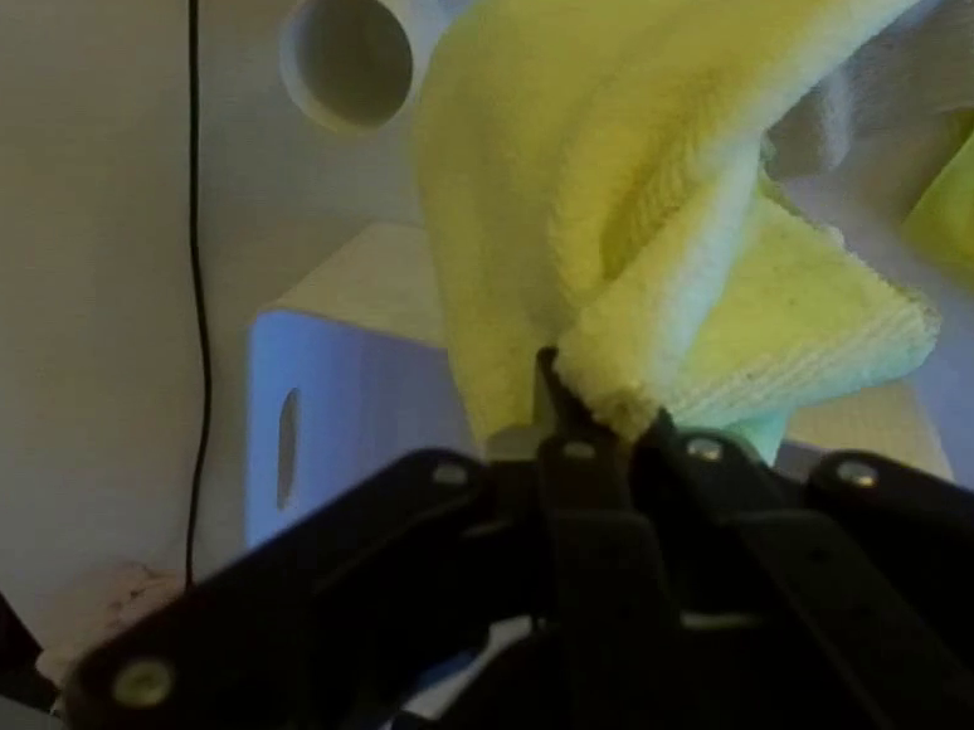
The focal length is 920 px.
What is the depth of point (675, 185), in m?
0.156
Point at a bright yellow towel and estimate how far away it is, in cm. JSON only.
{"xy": [622, 71], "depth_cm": 16.3}
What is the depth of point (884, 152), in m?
0.532
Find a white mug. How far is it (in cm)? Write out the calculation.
Position in the image: (364, 27)
Endpoints: (286, 88), (442, 12)
Span in pixels = sqrt((442 - 286)^2 + (88 - 12)^2) = 174 px
Actual span: about 10.2 cm
Depth = focal length * actual span / span in pixels = 920 * 10.2 / 174 = 53.9 cm
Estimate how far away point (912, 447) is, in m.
0.452
